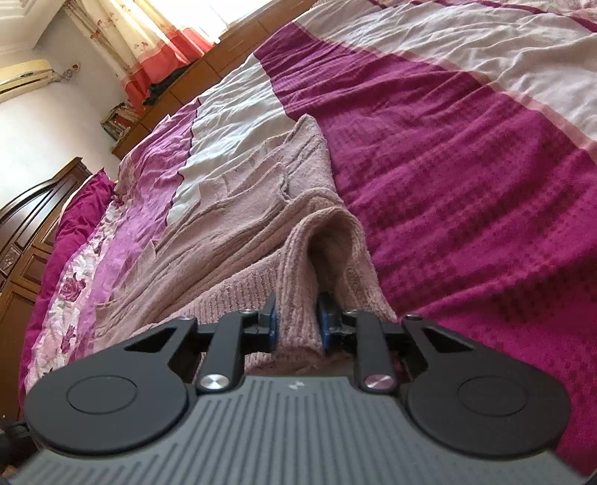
- range delta point (220,227) minus point (525,246): 17.3 cm
- viewer distance to point (71,341): 50.0 cm
- point (71,341) to point (525,246) straight line: 84.6 cm
- depth reading for point (161,186): 70.0 cm
- camera proximity point (145,162) vs point (360,52): point (360,52)
- point (452,30) depth from viewpoint: 25.4 cm
- estimated 3D distance, point (360,52) to point (161,186): 60.0 cm
- point-to-point distance point (452,30)–point (220,227): 38.8 cm
